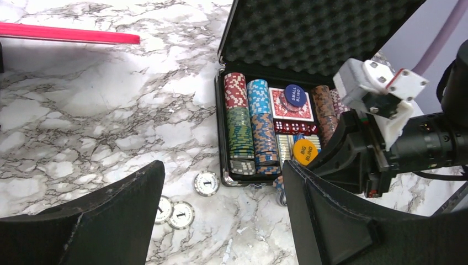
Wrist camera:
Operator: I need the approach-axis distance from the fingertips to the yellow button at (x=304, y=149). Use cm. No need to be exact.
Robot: 17
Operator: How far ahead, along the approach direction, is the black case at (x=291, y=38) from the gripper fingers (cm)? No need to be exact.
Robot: 31
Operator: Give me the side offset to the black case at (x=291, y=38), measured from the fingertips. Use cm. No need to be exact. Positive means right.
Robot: 11
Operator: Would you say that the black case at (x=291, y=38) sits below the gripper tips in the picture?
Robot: no
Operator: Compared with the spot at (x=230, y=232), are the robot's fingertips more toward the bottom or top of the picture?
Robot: top
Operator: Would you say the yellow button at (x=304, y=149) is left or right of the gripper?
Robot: right
